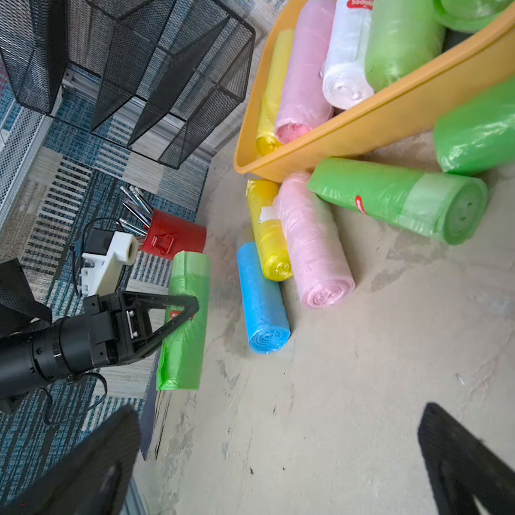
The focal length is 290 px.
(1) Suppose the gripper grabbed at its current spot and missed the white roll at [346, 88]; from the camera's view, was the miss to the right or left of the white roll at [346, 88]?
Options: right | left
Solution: left
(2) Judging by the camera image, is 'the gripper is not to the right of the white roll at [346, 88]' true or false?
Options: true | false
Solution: true
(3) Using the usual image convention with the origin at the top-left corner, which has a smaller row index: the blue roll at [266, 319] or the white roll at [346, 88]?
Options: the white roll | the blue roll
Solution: the white roll
